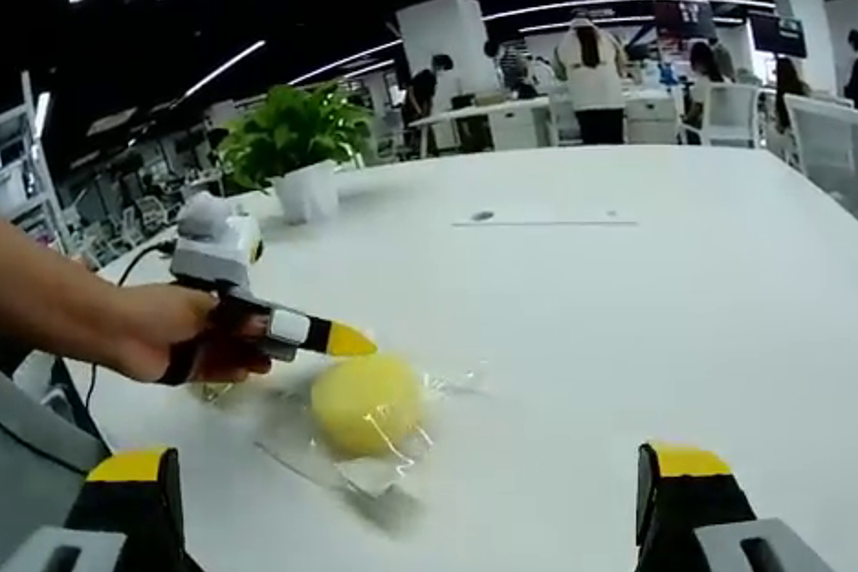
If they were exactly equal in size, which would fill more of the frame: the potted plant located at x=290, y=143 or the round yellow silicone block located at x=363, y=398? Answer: the round yellow silicone block
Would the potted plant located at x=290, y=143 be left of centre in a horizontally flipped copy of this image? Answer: no
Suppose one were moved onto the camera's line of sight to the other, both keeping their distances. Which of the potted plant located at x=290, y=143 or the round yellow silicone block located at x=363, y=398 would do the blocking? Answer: the round yellow silicone block
